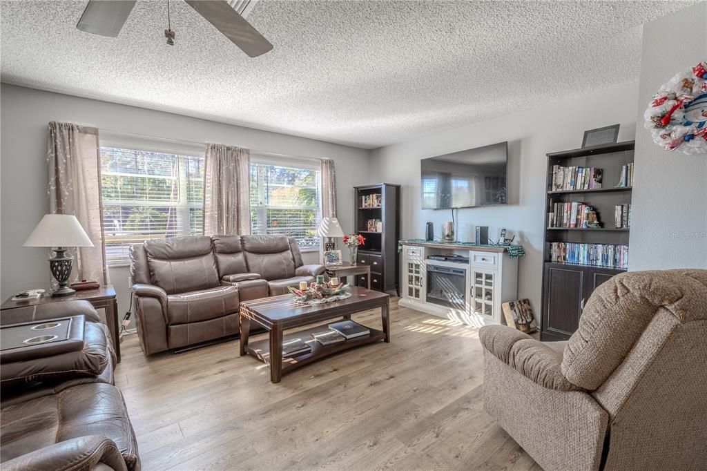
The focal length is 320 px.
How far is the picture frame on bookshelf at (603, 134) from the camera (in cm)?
293.4
